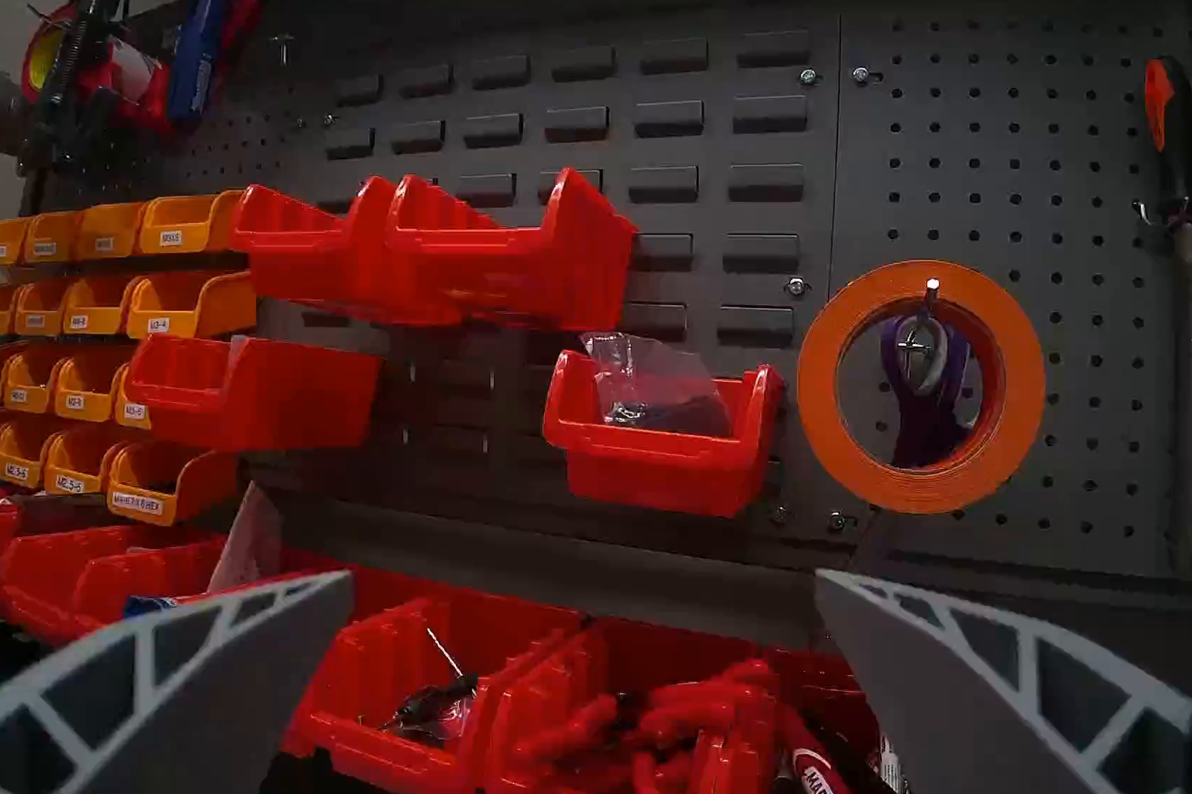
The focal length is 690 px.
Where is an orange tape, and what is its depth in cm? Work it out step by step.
Position in the image: (973, 305)
Edges: (920, 261), (920, 512)
Apparent size = 512 - 261 = 251 px
Actual size ~ 11.5 cm
Depth = focal length * actual size / apparent size = 690 * 11.5 / 251 = 31.6 cm
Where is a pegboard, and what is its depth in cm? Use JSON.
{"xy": [670, 45], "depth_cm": 50.4}
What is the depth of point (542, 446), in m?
0.51
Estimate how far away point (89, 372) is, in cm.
62.6
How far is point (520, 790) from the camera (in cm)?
30.1
